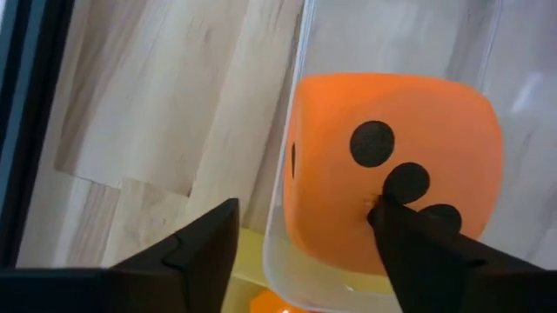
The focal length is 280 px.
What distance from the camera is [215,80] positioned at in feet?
0.57

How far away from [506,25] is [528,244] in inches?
6.08

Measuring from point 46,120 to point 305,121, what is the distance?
6.44 inches

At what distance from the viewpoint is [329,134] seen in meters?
0.10

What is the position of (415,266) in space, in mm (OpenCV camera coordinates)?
(37, 30, 77)

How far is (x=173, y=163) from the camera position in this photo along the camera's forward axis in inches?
7.08

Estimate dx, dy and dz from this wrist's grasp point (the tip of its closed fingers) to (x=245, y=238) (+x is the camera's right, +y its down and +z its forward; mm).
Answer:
(-33, 34, 78)

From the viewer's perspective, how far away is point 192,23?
0.17 meters

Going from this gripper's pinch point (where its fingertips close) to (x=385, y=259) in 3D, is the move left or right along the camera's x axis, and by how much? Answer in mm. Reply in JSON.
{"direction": "right", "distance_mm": 25}

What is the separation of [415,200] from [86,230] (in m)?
0.20

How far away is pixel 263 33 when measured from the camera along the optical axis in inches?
6.68

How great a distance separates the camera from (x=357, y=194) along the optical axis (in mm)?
100

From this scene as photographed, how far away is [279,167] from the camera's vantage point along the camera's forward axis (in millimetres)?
183

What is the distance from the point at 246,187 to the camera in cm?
18.5

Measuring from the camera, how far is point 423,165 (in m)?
0.10

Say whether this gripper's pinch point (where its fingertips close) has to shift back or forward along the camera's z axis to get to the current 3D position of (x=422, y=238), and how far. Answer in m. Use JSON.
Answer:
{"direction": "back", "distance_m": 0.036}

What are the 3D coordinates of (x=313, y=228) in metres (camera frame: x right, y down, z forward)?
(0.012, 0.026, 0.105)

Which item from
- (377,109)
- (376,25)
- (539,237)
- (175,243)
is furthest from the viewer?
(539,237)

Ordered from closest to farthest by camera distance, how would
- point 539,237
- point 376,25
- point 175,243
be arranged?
point 175,243, point 376,25, point 539,237

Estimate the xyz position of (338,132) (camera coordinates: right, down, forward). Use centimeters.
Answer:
(2.0, -0.9, 9.7)

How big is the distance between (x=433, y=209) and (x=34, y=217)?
0.23 m

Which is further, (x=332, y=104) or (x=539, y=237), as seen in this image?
(x=539, y=237)

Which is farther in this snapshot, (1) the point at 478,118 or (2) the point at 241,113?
(2) the point at 241,113

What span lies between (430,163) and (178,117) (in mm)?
142

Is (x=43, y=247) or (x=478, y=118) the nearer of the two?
(x=478, y=118)

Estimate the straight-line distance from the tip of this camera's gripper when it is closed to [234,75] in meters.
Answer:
0.10

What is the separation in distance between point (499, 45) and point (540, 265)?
0.16 m
